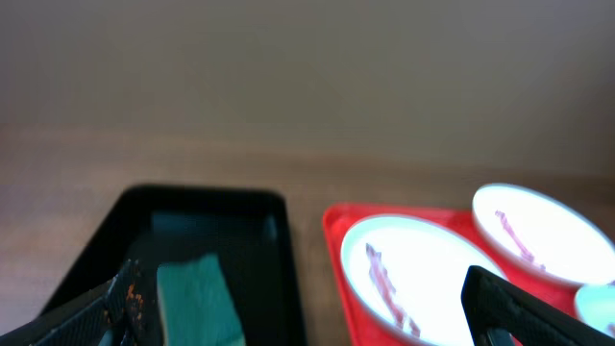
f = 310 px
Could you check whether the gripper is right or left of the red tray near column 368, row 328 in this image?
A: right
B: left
B: left
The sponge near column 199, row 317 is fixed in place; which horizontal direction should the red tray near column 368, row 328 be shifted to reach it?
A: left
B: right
A: left
